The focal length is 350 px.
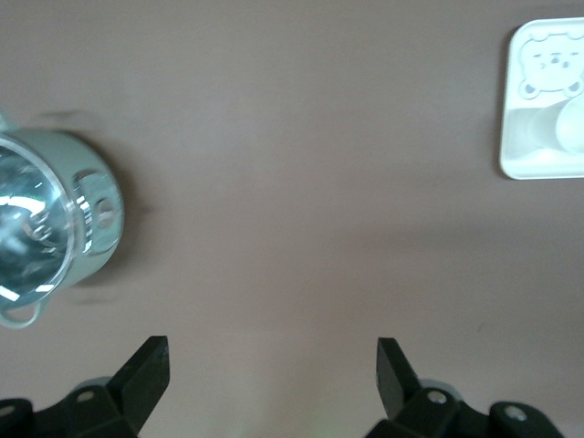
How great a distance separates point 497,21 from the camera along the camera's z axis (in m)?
0.499

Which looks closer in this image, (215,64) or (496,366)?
(215,64)

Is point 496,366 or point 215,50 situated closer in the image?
point 215,50

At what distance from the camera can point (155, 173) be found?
56.9 centimetres

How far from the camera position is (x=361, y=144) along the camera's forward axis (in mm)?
544

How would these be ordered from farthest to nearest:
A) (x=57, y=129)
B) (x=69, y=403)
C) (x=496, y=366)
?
(x=496, y=366) > (x=57, y=129) > (x=69, y=403)

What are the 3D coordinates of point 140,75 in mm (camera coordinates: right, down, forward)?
(-235, -226, 537)

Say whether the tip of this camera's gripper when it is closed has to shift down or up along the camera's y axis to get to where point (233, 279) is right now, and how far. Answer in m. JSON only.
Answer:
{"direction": "down", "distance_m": 0.034}

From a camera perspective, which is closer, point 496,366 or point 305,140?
point 305,140

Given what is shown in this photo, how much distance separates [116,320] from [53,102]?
37.8 cm

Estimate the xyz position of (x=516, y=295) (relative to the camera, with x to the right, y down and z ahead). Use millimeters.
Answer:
(368, 120, 584)

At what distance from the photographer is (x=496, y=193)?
550mm

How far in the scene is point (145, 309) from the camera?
62.2 centimetres

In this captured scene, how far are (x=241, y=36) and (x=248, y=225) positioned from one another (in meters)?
0.286

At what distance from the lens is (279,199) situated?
0.568m

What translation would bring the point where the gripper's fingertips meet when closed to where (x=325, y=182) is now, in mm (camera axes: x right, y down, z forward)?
(58, -125, 395)

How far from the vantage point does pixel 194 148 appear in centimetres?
55.7

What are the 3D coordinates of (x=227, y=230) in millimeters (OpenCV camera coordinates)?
(-111, 12, 583)

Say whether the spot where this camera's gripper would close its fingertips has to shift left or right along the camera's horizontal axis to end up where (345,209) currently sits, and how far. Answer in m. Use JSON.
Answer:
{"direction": "right", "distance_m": 0.091}

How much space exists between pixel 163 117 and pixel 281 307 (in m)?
0.363

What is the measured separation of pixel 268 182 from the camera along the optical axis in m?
0.563

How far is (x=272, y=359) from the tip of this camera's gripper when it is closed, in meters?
0.502

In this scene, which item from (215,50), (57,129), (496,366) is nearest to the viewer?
(215,50)

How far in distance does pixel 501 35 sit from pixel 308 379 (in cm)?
62.8

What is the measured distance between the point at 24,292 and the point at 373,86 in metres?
0.587

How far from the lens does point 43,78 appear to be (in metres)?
0.544
